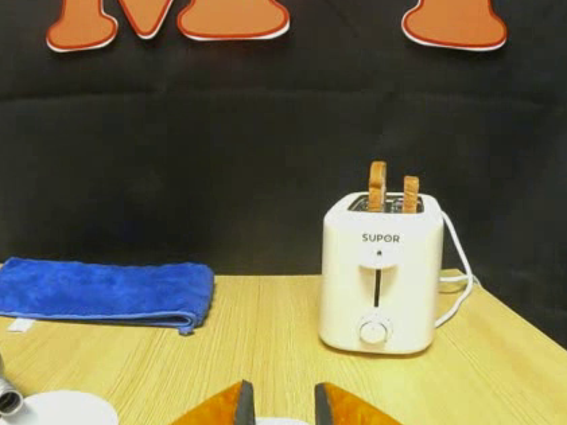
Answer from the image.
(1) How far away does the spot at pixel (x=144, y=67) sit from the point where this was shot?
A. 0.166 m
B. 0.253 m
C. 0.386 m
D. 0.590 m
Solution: D
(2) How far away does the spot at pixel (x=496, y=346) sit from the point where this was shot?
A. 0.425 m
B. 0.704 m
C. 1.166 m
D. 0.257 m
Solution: A
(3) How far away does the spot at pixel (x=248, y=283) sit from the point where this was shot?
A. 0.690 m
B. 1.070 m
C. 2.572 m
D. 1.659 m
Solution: A
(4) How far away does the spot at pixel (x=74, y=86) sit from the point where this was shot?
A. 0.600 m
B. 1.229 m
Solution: A
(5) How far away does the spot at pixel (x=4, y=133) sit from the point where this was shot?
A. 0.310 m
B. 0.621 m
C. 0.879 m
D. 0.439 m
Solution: B
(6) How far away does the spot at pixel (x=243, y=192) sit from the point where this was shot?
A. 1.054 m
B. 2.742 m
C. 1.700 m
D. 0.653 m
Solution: D
